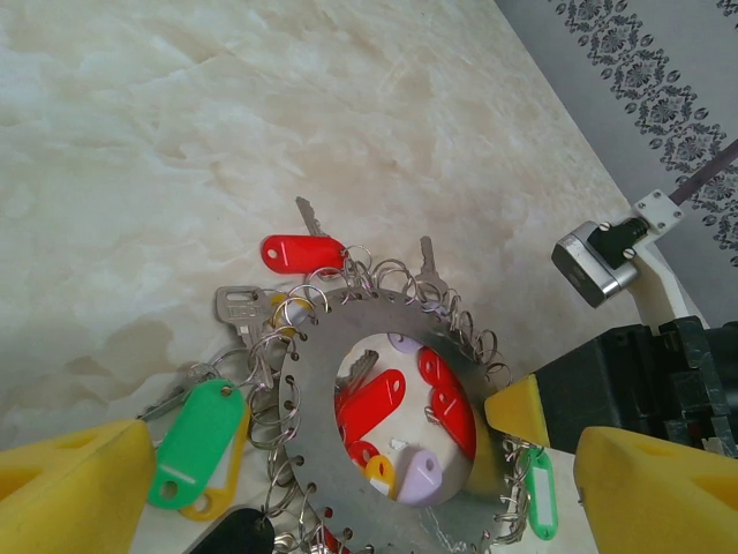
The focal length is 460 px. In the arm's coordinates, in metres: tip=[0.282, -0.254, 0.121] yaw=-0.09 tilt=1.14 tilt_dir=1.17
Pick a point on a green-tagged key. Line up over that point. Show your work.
Green-tagged key: pixel (196, 444)
Spot straight below the gripper: (205, 503)
Gap right in the picture ≈ -0.010 m
Gap up in the picture ≈ 0.018 m
Picture right, in the arm's axes = (cos(yaw), sin(yaw)) = (cos(-0.09), sin(-0.09)) = (0.996, -0.090)
Picture up, in the arm's axes = (-sin(yaw), cos(yaw)) = (0.090, 0.996)
Move = gap right × picture right + gap up × picture up = -0.010 × (0.996, -0.090) + 0.018 × (0.090, 0.996) = (-0.008, 0.019) m
New position = tip + move = (0.282, -0.254) + (-0.008, 0.019) = (0.274, -0.235) m
Length of the move = √((-0.008)² + 0.019²) = 0.021 m
Lined up to begin with (within 0.02 m)? 0.021 ≥ 0.02, so no
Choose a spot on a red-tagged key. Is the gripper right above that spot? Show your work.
Red-tagged key: pixel (303, 252)
Spot straight below the gripper: (205, 503)
Gap right in the picture ≈ 0.025 m
Gap up in the picture ≈ 0.124 m
Picture right, in the arm's axes = (cos(yaw), sin(yaw)) = (cos(-0.09), sin(-0.09)) = (0.996, -0.090)
Picture up, in the arm's axes = (-sin(yaw), cos(yaw)) = (0.090, 0.996)
Move = gap right × picture right + gap up × picture up = 0.025 × (0.996, -0.090) + 0.124 × (0.090, 0.996) = (0.036, 0.121) m
New position = tip + move = (0.282, -0.254) + (0.036, 0.121) = (0.318, -0.133) m
Length of the move = √(0.036² + 0.121²) = 0.126 m
Lined up (within 0.02 m)? 0.126 ≥ 0.02, so no
